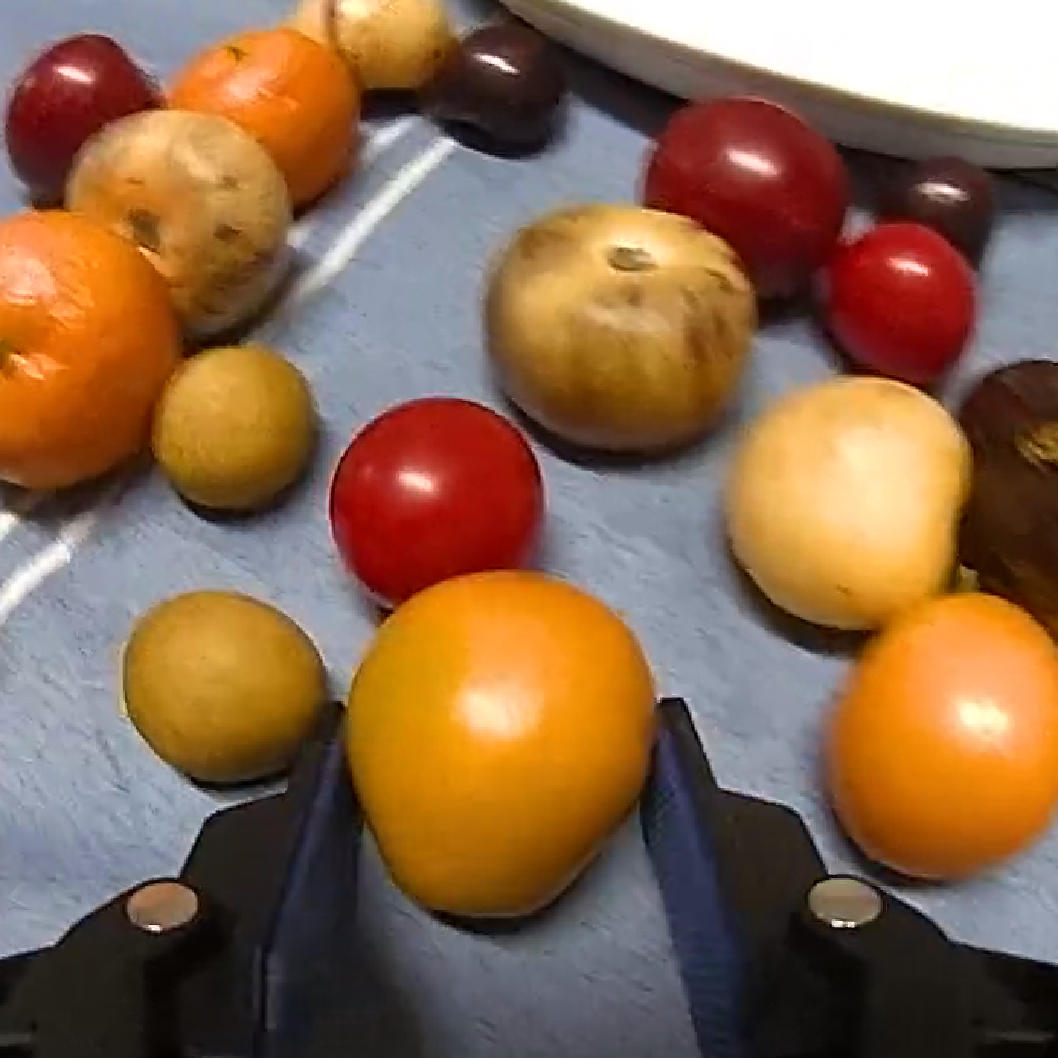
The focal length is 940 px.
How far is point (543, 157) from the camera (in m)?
0.211
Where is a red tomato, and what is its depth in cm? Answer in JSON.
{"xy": [436, 500], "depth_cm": 12.4}
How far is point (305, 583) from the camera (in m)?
0.144
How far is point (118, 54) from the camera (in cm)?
18.2
